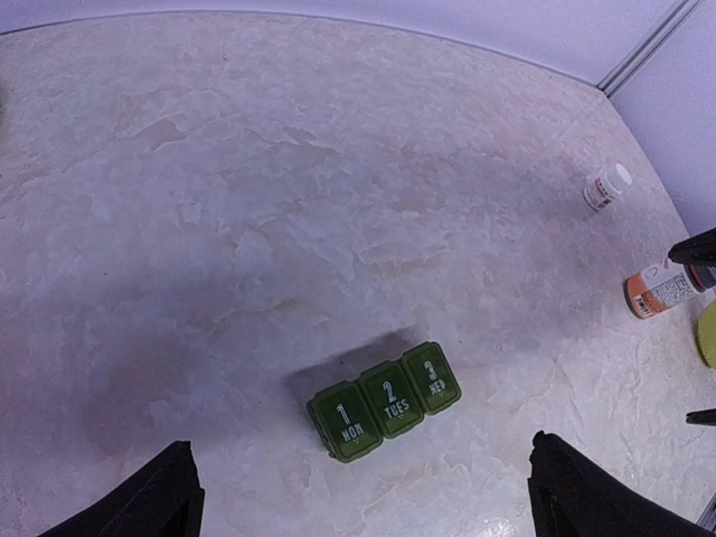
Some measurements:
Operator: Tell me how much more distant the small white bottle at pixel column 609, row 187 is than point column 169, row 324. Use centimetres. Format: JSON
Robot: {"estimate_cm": 17.8}
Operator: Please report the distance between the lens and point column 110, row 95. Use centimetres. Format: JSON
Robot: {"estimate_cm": 26.4}
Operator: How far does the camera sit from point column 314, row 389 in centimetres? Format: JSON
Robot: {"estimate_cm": 22.6}
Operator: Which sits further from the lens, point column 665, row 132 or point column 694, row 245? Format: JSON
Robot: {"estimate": "point column 665, row 132"}
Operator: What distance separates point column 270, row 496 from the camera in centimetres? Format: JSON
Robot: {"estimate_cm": 19.1}
